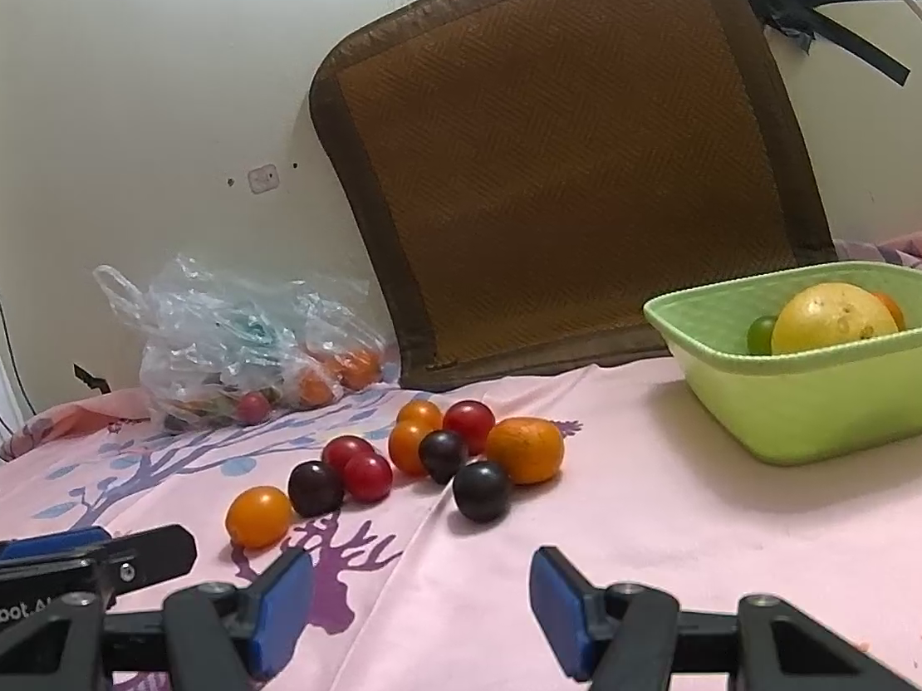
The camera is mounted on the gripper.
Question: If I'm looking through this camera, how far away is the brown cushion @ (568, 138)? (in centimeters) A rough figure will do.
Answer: Its depth is about 45cm.

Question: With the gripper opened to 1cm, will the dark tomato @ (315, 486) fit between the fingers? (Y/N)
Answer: N

